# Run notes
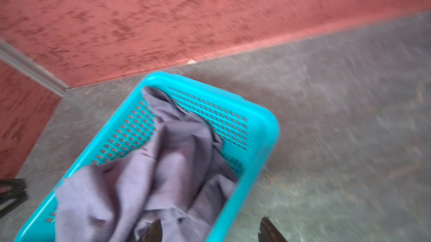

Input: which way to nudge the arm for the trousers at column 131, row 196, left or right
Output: Left, I think.
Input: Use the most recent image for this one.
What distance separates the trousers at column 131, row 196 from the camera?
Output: The depth is 20.2 centimetres.
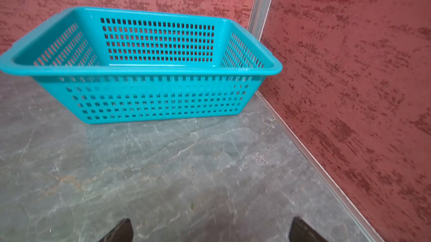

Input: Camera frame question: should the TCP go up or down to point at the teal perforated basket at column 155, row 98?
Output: Move up in the image.
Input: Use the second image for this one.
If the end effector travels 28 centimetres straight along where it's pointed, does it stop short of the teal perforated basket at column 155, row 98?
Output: nope
